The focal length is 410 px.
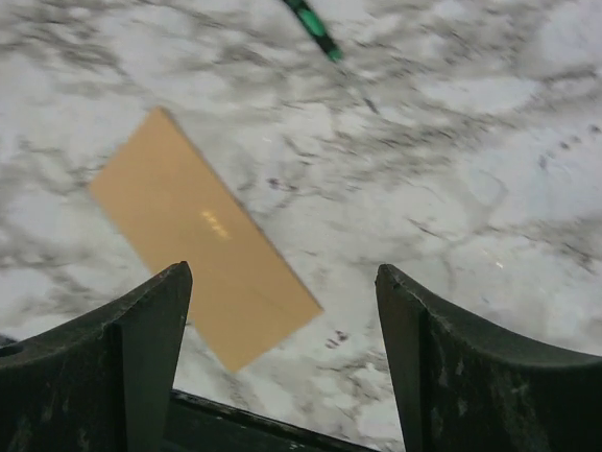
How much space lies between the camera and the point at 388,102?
29.8 cm

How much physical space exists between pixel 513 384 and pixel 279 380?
327 millimetres

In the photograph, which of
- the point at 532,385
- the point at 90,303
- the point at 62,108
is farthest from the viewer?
the point at 90,303

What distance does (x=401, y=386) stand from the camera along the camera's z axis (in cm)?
11.8

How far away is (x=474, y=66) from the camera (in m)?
0.279

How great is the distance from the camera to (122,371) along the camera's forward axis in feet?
0.306

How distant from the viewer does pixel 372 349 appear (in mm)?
330

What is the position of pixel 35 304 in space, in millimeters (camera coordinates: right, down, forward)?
(-280, 83, 426)

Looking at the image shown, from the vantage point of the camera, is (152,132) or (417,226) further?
(152,132)

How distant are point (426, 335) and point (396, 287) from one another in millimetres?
29

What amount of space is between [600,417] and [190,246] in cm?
34.0

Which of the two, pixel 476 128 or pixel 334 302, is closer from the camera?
pixel 476 128

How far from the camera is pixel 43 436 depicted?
0.217 feet

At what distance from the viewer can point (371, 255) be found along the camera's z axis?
0.318 m

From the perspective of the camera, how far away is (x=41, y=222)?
1.336 feet

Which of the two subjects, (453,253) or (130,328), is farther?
(453,253)

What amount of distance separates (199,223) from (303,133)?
0.118 meters

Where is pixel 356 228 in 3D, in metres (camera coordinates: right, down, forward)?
(0.043, 0.002, 0.319)

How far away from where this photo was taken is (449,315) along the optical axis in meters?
0.094

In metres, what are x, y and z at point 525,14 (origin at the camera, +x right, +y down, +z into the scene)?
(0.148, -0.139, 0.266)

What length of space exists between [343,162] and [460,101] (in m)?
0.092

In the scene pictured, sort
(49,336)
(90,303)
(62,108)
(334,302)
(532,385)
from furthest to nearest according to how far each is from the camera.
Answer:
(90,303), (62,108), (334,302), (49,336), (532,385)

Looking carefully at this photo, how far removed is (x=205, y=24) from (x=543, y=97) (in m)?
0.258
